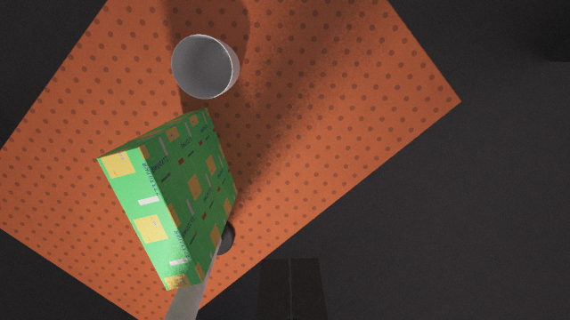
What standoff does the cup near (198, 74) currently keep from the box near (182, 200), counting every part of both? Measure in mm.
31

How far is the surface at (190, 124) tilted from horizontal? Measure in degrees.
90

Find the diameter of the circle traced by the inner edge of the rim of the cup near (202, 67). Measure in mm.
85

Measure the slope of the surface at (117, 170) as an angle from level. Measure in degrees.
0

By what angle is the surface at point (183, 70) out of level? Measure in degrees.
88

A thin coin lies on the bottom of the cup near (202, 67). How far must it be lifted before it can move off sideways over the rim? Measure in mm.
87

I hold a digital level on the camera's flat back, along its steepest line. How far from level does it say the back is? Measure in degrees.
20

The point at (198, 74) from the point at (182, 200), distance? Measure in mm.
249

